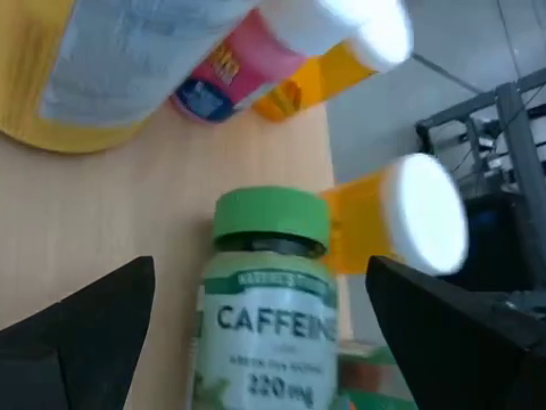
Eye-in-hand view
> Which direction, left or right as seen in the image, should the white cap at [421, 197] be nudged to get it closer to the bottle at [266, 334]?
left
> If the bottle at [266, 334] drifted to the right in the image and the white cap at [421, 197] didn't move, would the two get closer horizontally?
yes
